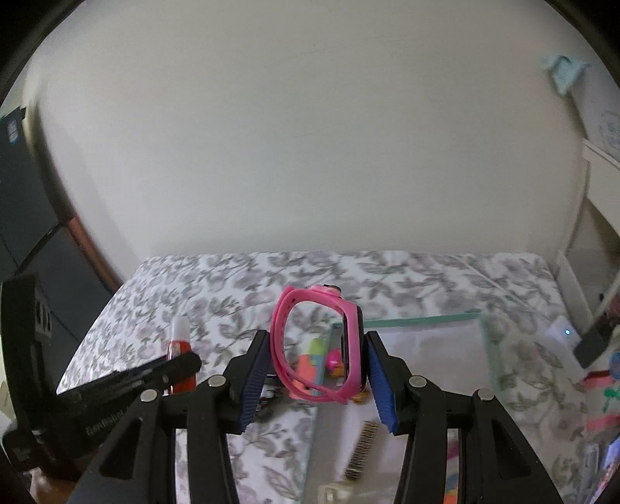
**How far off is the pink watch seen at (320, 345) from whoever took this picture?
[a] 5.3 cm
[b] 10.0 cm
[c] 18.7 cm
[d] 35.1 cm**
d

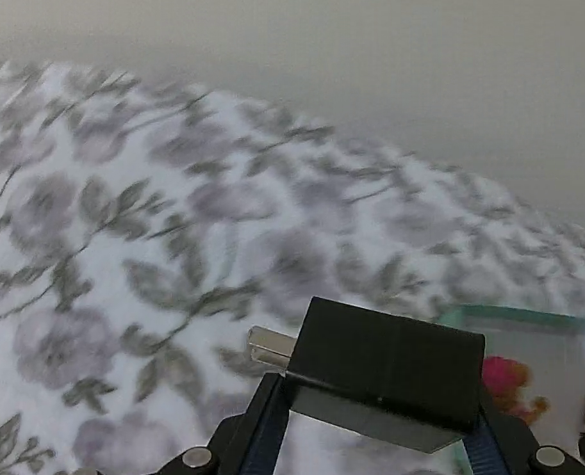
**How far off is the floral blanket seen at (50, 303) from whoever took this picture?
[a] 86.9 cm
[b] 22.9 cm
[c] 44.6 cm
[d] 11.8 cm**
b

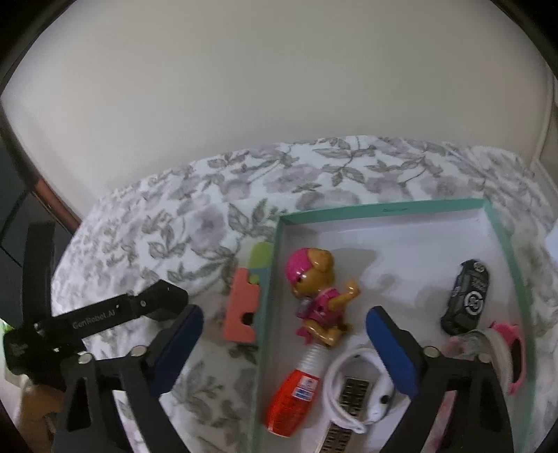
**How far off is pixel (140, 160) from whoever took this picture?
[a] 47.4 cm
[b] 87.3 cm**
a

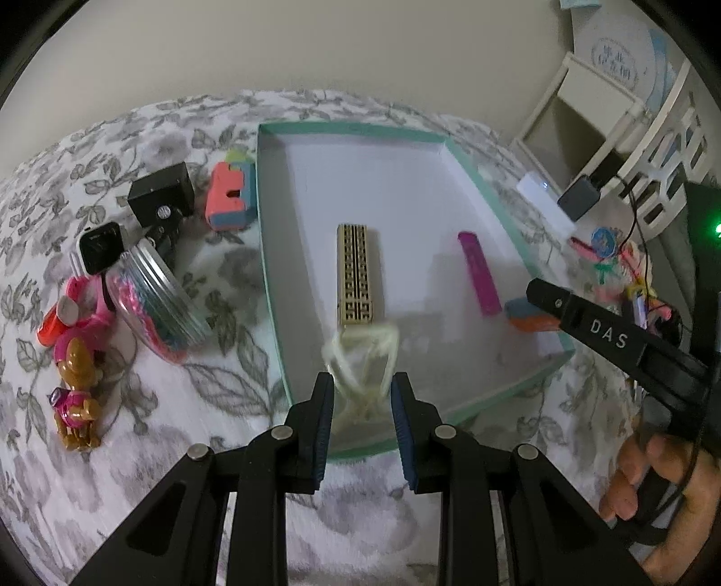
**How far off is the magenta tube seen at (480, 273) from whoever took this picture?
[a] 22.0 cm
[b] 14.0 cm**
a

